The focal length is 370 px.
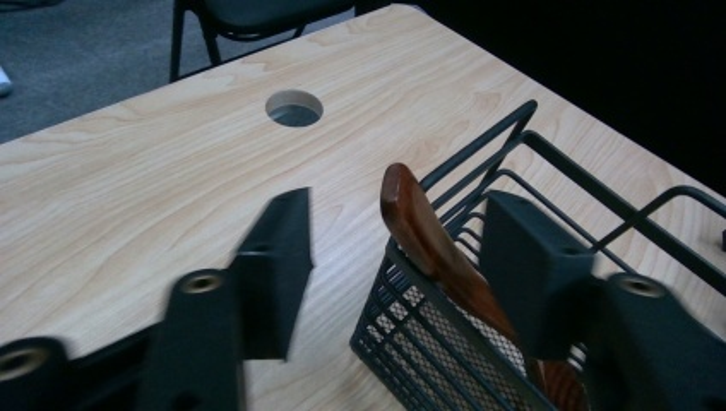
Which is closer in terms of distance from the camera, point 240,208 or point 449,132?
point 240,208

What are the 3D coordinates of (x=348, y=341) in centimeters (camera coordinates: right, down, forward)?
(-0.9, 7.9, 21.5)

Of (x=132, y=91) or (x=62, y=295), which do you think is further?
(x=132, y=91)

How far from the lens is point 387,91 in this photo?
1.176ft

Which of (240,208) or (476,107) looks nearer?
(240,208)

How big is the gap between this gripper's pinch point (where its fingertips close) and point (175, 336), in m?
0.070

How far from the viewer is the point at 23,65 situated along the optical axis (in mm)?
1142

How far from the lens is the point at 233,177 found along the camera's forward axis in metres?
0.272

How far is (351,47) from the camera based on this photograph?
39.5cm

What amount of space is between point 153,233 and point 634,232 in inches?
14.39

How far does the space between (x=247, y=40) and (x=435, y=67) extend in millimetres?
500

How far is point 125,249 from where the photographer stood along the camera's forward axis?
22.6 cm

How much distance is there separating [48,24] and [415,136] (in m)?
1.578

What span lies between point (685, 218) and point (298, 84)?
1.205 feet

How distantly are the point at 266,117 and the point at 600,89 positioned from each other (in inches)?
41.08

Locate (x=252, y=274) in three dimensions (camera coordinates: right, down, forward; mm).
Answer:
(-21, 13, 71)

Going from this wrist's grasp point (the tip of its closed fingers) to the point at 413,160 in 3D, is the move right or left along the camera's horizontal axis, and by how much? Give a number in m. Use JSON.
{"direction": "right", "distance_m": 0.032}

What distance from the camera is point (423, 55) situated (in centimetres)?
40.6

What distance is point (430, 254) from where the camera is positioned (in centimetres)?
8.2

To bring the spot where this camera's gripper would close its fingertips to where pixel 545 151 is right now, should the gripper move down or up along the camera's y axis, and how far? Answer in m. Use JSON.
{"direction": "up", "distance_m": 0.028}

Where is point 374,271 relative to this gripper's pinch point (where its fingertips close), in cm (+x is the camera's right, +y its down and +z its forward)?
(-0.2, 3.5, 13.1)

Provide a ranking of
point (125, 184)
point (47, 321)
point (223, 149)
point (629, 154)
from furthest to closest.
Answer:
1. point (629, 154)
2. point (223, 149)
3. point (125, 184)
4. point (47, 321)

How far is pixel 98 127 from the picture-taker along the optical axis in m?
0.279

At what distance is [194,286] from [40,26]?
1.718 m

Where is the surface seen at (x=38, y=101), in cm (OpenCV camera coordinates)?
(-94.1, -30.2, 106.9)

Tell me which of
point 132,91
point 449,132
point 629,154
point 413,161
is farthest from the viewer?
point 132,91

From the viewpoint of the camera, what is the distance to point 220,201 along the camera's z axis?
0.257 m
